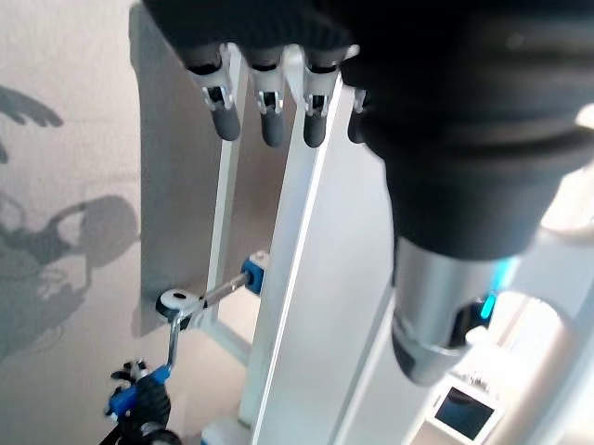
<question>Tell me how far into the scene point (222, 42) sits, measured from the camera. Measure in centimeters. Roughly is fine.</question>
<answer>Looks like 8 centimeters.</answer>
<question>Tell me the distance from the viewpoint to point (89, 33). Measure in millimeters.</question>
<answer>The depth is 495 millimeters.</answer>
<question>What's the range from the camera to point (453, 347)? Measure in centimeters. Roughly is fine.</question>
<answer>Maybe 9 centimeters.</answer>
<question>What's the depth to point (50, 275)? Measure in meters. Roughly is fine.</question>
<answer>I'd estimate 0.61 meters.</answer>
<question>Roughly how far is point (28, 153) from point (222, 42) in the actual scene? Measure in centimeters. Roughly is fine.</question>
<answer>I'd say 62 centimeters.</answer>
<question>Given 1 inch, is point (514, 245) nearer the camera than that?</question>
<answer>no</answer>
